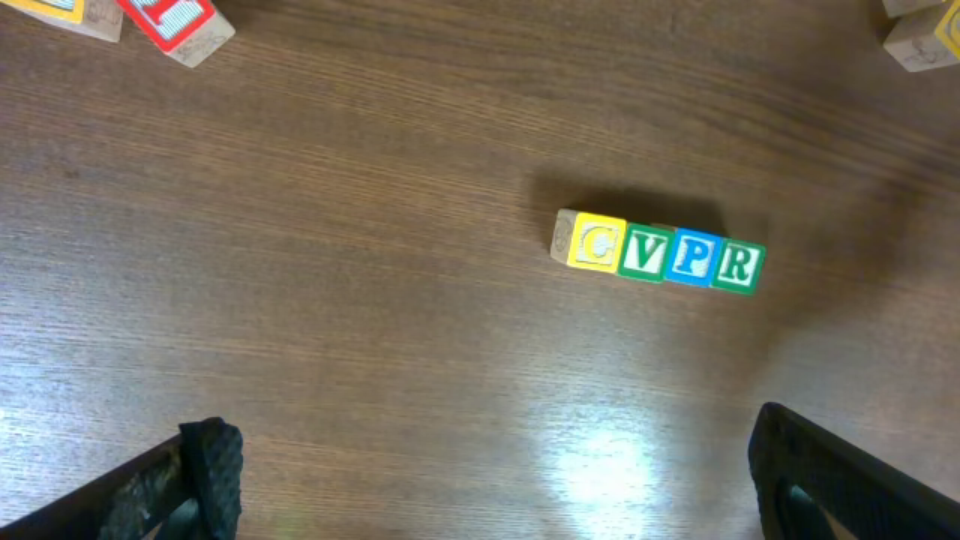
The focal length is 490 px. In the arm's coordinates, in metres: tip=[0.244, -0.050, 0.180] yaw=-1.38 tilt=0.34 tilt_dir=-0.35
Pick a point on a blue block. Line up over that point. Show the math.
Blue block: at (698, 246)
Spot straight below the gripper: (417, 275)
Error right in the image ≈ 0.157 m
Error up in the image ≈ 0.020 m
Image right, in the arm's axes = (cos(yaw), sin(yaw)) = (cos(-1.38), sin(-1.38)) = (0.190, -0.982)
Image up, in the arm's axes = (-sin(yaw), cos(yaw)) = (0.982, 0.190)
Move = error right × image right + error up × image up = 0.157 × (0.190, -0.982) + 0.020 × (0.982, 0.190) = (0.049, -0.150) m
Goal = tip + move = (0.244, -0.050) + (0.049, -0.150) = (0.293, -0.200) m
Length of the move = √(0.049² + (-0.150)²) = 0.158 m
Lined up already (within 0.02 m)? 0.158 ≥ 0.02, so no
